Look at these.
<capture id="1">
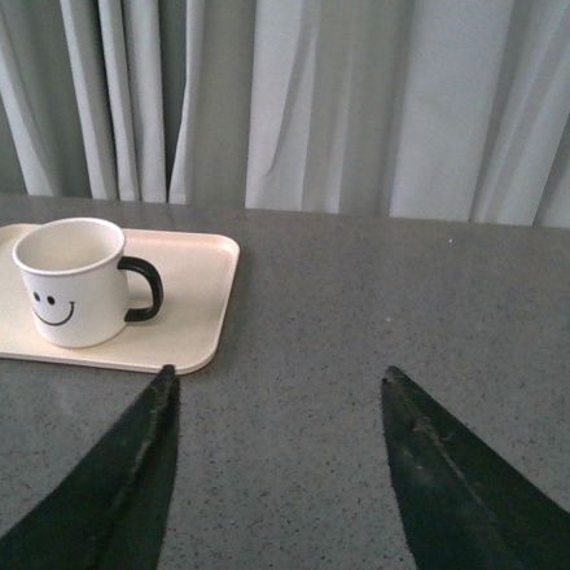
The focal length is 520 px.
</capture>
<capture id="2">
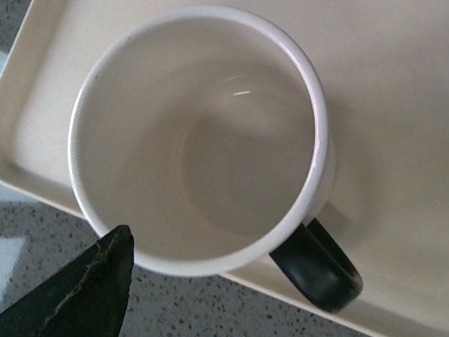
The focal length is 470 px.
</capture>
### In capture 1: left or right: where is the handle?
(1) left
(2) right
1

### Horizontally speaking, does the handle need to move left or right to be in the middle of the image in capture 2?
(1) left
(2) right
1

